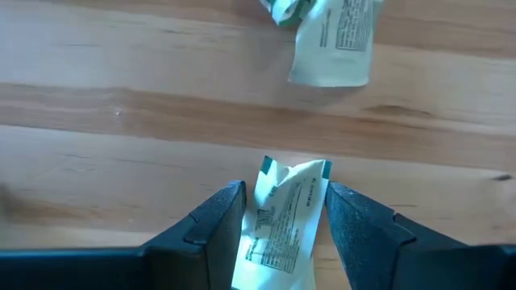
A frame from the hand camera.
in the cam frame, jaws up or down toward the stray sachet @ x=275, y=263
Answer:
down
What left-right shift would put the TCP in line with the stray sachet @ x=275, y=263 in metres? Use signs: + is right.
Answer:
-0.005
